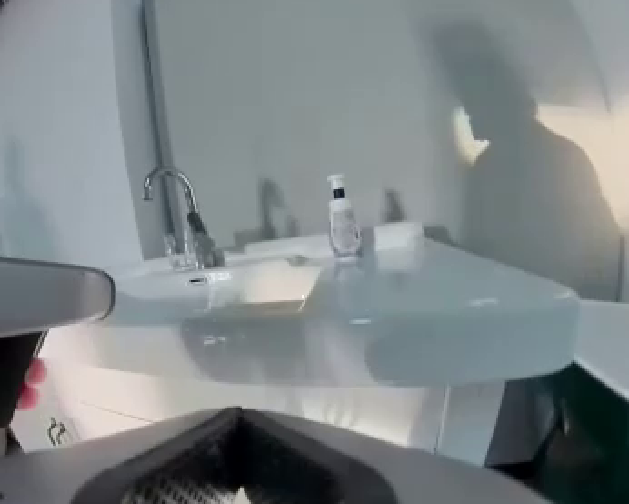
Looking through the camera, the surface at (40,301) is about 6.5 centimetres away.
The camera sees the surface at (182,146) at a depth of 81.6 centimetres.
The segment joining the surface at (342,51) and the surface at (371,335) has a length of 84.5 centimetres.
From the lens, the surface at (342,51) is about 72.5 centimetres away.
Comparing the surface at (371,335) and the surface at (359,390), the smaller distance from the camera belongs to the surface at (371,335).
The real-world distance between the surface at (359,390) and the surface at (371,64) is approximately 82.9 centimetres.
